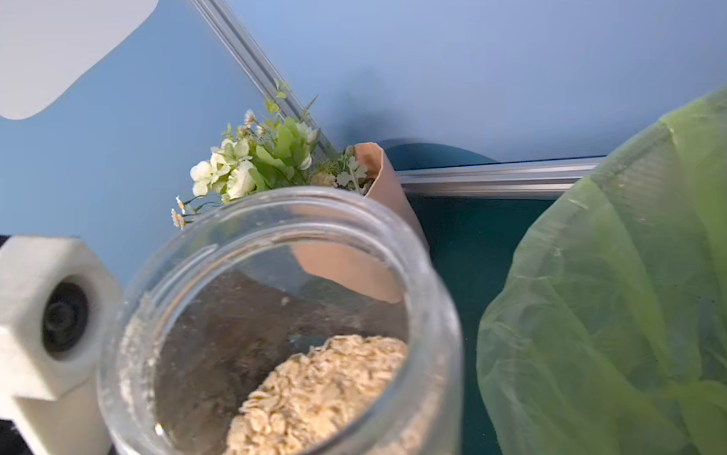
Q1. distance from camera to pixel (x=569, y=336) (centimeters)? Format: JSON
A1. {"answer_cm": 21.7}

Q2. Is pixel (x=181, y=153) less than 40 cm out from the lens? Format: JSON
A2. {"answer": false}

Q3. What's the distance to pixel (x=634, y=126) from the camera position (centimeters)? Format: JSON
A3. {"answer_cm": 50.2}

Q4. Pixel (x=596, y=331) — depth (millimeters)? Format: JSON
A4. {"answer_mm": 231}

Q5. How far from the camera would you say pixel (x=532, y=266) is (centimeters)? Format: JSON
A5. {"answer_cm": 22.0}

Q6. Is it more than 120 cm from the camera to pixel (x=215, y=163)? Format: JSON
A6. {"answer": false}

